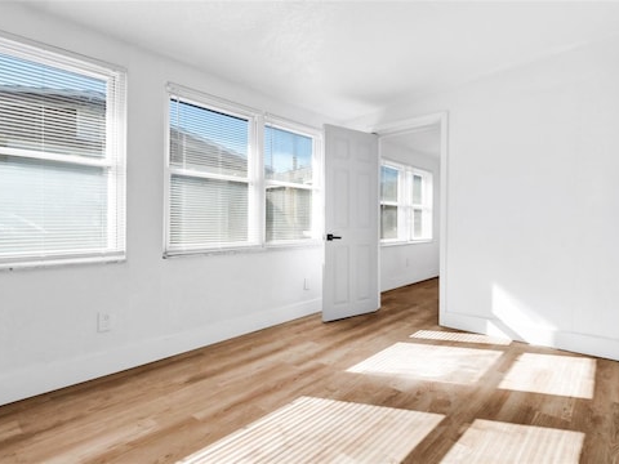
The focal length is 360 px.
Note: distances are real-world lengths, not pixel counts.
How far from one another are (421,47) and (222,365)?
3016 millimetres

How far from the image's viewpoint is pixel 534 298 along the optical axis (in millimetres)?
3286

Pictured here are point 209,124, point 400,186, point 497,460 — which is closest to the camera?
point 497,460

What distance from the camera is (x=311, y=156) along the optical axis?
467 centimetres

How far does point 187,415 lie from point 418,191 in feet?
19.6

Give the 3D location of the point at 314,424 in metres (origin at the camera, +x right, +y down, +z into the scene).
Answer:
(0.03, 1.07, 2.02)

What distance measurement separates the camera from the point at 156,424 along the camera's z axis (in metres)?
2.04

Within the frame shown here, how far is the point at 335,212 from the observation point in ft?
13.7

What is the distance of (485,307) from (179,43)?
3625mm

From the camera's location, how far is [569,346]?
10.1 ft

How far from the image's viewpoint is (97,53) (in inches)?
106

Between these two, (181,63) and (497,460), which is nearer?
(497,460)

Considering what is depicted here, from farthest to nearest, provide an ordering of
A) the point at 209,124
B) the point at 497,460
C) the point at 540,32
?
the point at 209,124 > the point at 540,32 > the point at 497,460

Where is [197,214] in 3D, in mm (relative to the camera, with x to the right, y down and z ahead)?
(-1028, -161, 3377)

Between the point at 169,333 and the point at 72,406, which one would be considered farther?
the point at 169,333

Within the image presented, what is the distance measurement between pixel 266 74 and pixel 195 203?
4.54ft

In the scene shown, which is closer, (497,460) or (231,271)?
(497,460)

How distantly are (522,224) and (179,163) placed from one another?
3.17 m

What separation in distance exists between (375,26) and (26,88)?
2404mm

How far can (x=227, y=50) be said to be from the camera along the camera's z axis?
2986mm

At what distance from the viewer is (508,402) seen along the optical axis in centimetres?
223

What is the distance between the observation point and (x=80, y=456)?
1.76 metres

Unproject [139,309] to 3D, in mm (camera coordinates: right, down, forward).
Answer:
(-1358, 626, 2935)
